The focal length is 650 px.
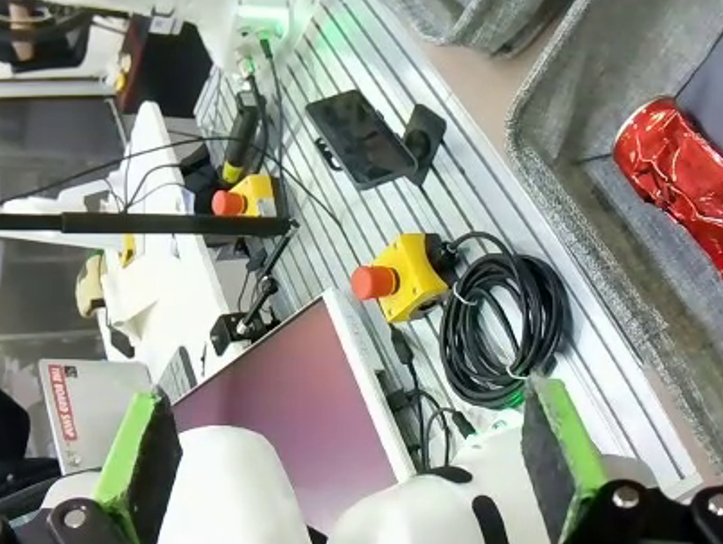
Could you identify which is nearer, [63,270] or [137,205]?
[137,205]

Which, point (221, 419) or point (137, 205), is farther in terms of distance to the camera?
point (137, 205)

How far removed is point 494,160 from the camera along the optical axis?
67.5 cm

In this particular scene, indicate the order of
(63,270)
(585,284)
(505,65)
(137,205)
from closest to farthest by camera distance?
(505,65), (585,284), (137,205), (63,270)

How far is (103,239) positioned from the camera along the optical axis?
129.5 centimetres

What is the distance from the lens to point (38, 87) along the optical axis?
3394 mm

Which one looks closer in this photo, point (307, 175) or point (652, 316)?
point (652, 316)

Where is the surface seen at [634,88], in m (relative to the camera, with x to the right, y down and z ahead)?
(0.172, -0.112, 0.373)

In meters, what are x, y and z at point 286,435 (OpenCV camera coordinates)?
(-0.098, 0.216, 0.841)

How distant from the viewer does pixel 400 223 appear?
0.79 m

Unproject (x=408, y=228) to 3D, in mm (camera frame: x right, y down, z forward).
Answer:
(56, -51, 781)

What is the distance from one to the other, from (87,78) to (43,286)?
4.398ft

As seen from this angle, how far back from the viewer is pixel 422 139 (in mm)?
745

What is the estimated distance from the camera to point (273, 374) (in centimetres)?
86.6

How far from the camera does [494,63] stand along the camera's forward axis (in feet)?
1.54

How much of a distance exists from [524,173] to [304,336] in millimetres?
527

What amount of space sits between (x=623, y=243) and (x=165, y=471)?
32.1 cm

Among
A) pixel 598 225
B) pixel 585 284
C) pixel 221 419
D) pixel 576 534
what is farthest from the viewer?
pixel 221 419

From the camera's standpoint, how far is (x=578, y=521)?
98 mm

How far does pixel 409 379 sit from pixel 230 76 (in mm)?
580

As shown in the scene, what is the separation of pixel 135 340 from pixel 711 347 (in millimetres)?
1110

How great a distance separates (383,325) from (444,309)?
4.98 inches

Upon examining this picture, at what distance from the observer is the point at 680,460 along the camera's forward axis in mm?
517
